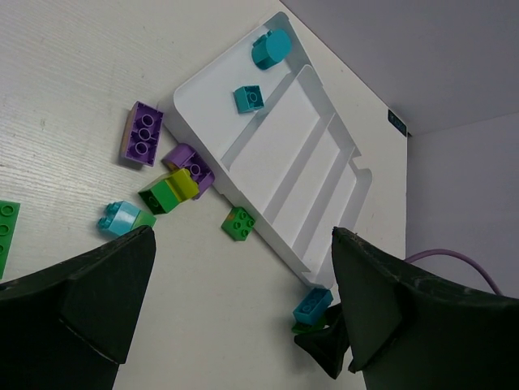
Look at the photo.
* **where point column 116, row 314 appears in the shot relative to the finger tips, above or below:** below
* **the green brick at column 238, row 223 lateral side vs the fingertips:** left
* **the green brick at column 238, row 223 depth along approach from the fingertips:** 15 centimetres
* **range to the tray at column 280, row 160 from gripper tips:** 36 centimetres
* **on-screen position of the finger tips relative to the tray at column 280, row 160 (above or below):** below
